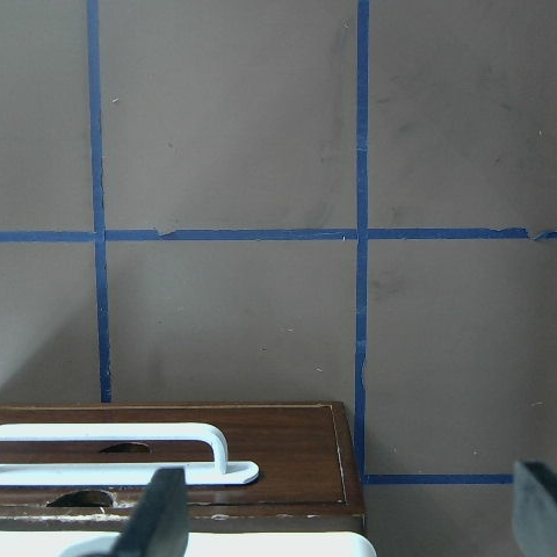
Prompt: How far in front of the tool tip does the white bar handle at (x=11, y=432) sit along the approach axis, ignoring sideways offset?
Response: roughly 18.2 cm

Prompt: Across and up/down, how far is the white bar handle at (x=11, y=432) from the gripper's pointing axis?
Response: 20.6 cm left, 6.1 cm down

